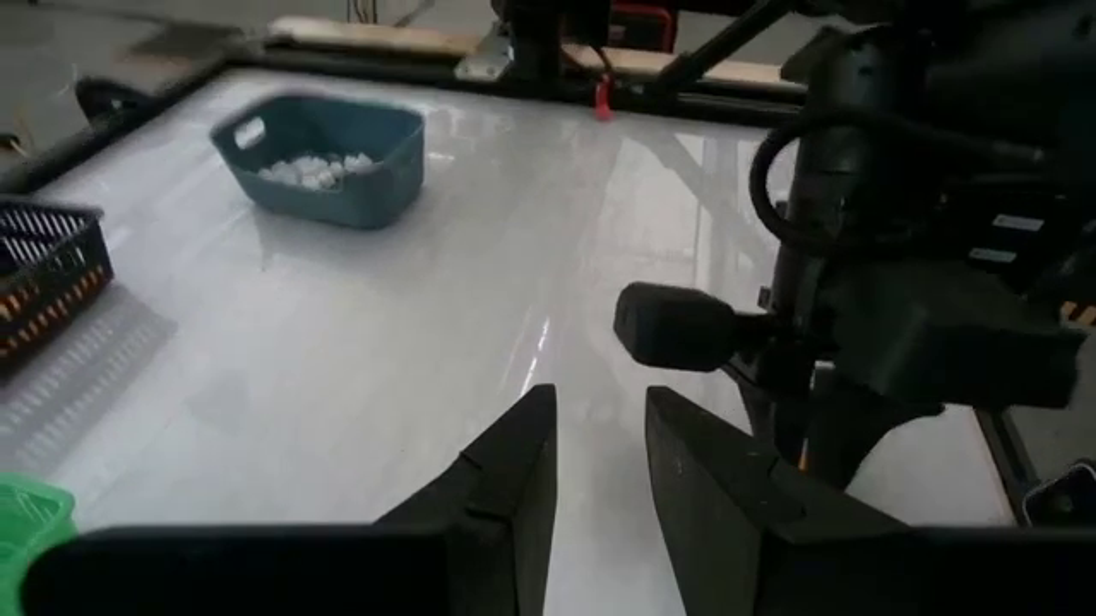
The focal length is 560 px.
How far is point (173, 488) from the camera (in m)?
0.28
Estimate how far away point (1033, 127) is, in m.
0.16
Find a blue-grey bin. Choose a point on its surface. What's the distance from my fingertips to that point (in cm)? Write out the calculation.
Where the fingertips would meet: at (604, 410), depth: about 11.0 cm
Blue-grey bin: at (295, 125), depth: about 48.0 cm
Ahead = object depth - fingertip depth = 48.0 - 11.0 = 37.0 cm
Right of the fingertips: about -23.4 cm
Down from the fingertips: about -18.2 cm
Distance = sqrt(ahead^2 + right^2 + down^2) = sqrt(37.0^2 + (-23.4)^2 + (-18.2)^2) = 47.4 cm
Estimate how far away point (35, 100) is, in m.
2.33
